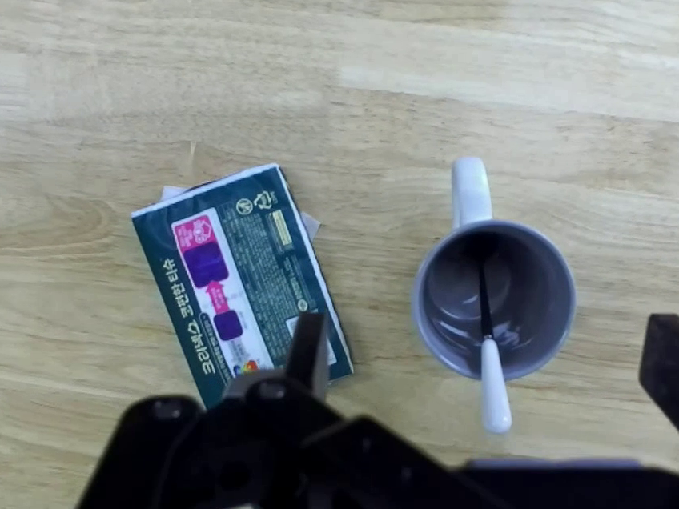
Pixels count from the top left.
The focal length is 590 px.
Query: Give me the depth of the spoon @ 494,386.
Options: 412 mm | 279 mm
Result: 279 mm
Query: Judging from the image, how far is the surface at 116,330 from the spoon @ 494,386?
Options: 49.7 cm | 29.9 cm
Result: 29.9 cm
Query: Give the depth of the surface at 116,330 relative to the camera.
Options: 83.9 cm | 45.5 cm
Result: 45.5 cm
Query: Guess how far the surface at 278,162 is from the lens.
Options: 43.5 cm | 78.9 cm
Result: 43.5 cm
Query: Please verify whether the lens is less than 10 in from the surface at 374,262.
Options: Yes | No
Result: No
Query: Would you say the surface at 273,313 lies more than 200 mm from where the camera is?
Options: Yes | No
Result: Yes
